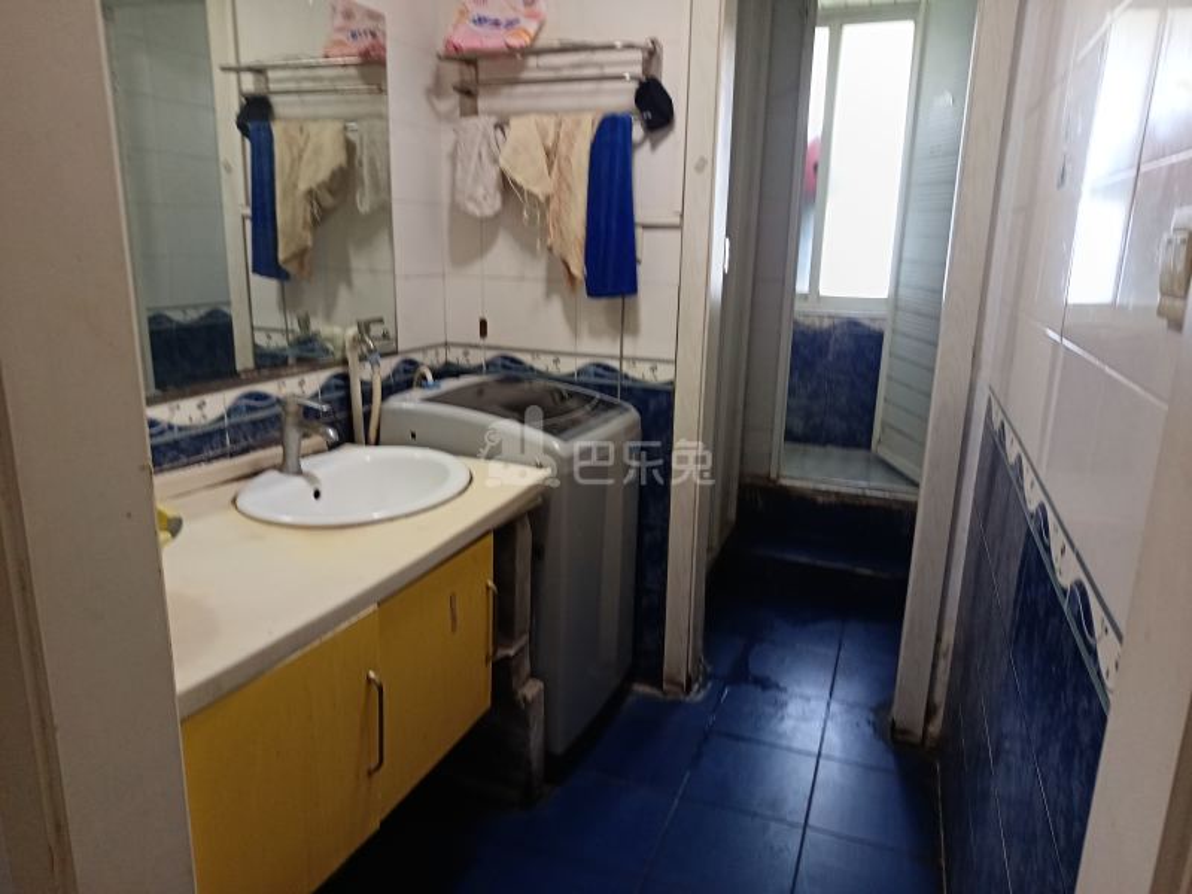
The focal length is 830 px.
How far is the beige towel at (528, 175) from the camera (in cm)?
222.2
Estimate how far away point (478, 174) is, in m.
2.237
